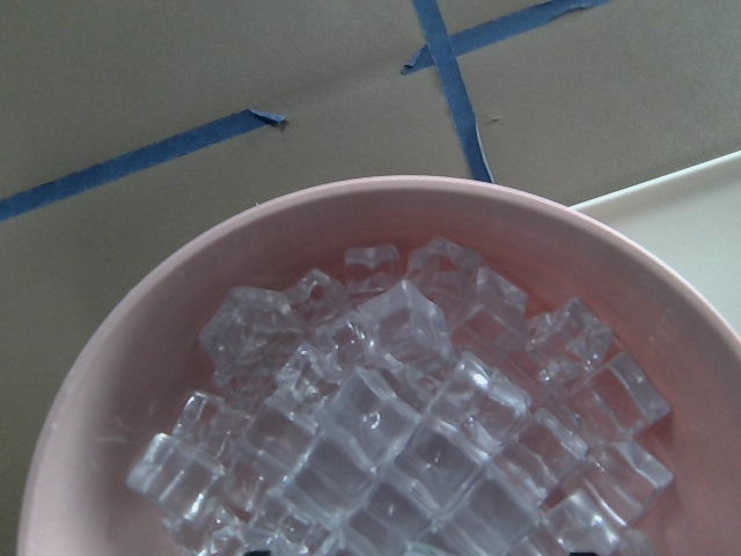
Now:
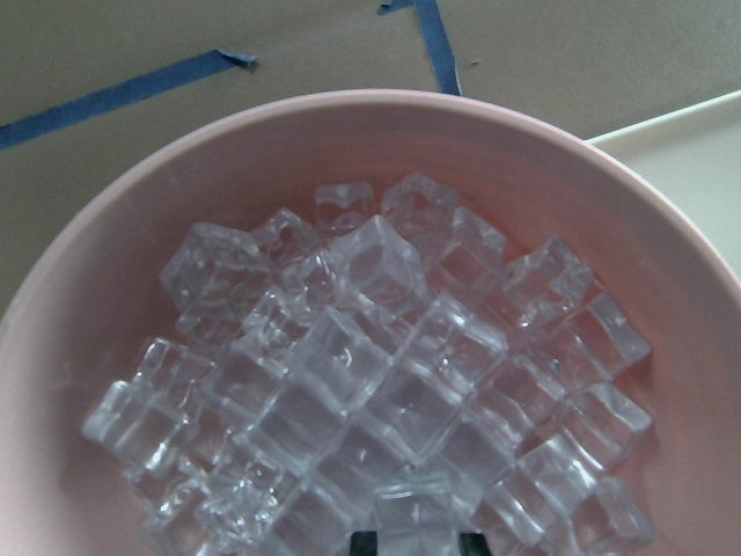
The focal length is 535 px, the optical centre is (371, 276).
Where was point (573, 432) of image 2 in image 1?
[596, 487]
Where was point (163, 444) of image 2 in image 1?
[201, 494]
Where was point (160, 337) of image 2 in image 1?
[198, 390]
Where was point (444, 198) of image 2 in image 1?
[467, 261]
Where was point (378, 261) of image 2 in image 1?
[405, 323]
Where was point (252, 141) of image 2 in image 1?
[290, 219]
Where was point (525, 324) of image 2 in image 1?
[547, 379]
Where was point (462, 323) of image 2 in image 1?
[485, 384]
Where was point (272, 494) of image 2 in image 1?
[304, 544]
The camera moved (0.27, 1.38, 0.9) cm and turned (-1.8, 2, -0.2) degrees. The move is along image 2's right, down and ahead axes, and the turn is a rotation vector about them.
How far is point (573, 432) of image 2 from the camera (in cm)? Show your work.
In image 1: (596, 487)
Lens distortion: small
Without the rotation = (596, 487) rotated by (1.8, -2, 0.2) degrees = (571, 466)
Shift in y = 466 - 432 = 34 px
Pixels from centre = 466 - 276 = 190 px
Depth = (focal length * move down - pixels from centre * move ahead) / shift = (535 * 1.38 - 190 * 0.9) / 34 = (738.3 - 171) / 34 = 567.3 / 34 = 16.7 cm
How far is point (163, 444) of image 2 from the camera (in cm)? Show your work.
In image 1: (201, 494)
Lens distortion: small
Without the rotation = (201, 494) rotated by (1.8, -2, 0.2) degrees = (182, 476)
Shift in y = 476 - 444 = 32 px
Pixels from centre = 476 - 276 = 200 px
Depth = (focal length * move down - pixels from centre * move ahead) / shift = (535 * 1.38 - 200 * 0.9) / 32 = (738.3 - 180) / 32 = 558.3 / 32 = 17.4 cm
